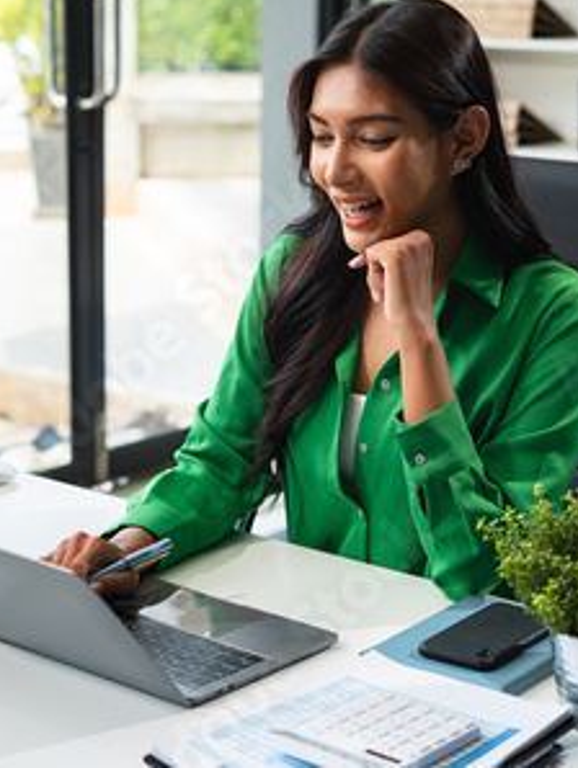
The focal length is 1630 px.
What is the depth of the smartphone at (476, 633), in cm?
151.5
